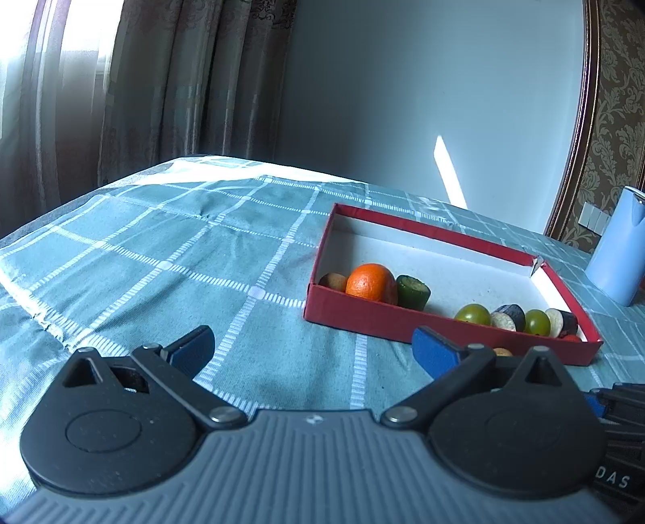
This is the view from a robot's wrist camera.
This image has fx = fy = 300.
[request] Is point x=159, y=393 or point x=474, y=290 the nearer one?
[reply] Point x=159, y=393.
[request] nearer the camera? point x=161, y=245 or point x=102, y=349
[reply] Point x=102, y=349.
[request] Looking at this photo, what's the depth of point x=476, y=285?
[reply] Around 30.7 cm.
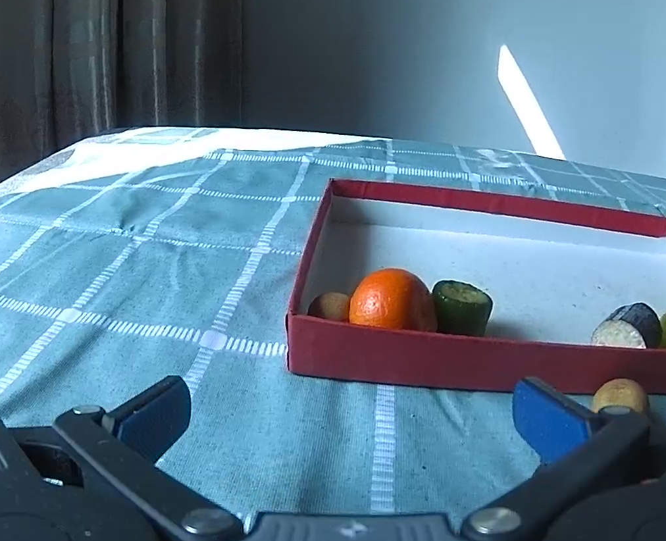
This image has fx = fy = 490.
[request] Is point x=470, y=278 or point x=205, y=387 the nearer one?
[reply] Point x=205, y=387.
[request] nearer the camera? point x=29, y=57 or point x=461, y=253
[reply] Point x=461, y=253.
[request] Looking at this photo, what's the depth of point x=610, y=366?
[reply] Around 19.7 cm.
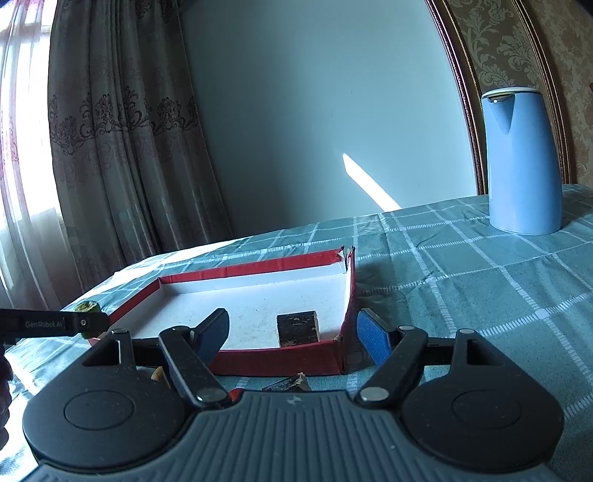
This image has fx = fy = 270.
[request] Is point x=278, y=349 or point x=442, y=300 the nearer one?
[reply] Point x=278, y=349.
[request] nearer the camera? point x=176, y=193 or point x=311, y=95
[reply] Point x=311, y=95.
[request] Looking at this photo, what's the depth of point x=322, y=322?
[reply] Around 26.7 cm.
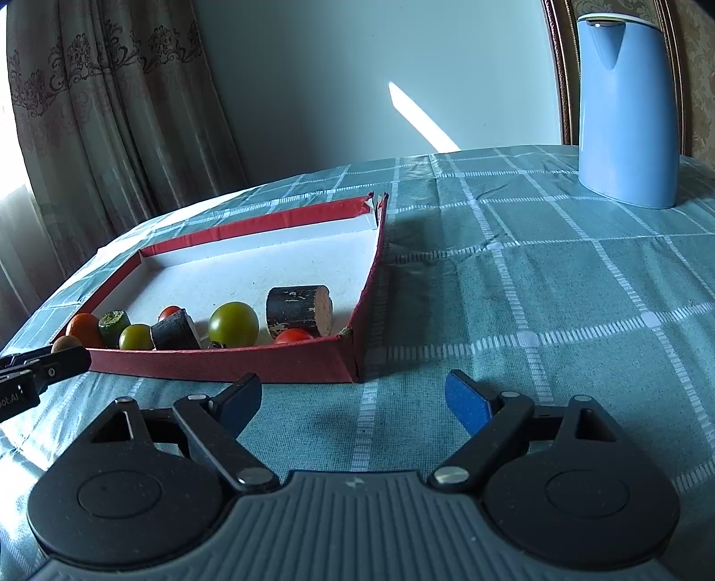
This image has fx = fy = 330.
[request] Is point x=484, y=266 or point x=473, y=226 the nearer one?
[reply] Point x=484, y=266.
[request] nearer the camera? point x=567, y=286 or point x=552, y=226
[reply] Point x=567, y=286.
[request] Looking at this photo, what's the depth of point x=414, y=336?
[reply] Around 18.9 cm.
